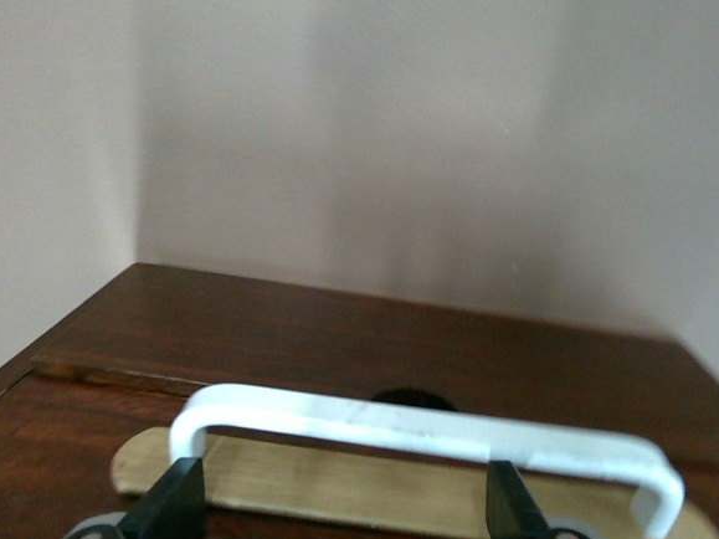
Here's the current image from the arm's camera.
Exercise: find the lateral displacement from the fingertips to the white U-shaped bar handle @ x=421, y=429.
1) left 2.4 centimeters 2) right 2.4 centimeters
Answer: 2
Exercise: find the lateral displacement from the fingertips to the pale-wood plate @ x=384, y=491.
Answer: Right 1.3 centimeters
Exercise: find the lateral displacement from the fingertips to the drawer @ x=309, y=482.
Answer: Left 1.1 centimeters
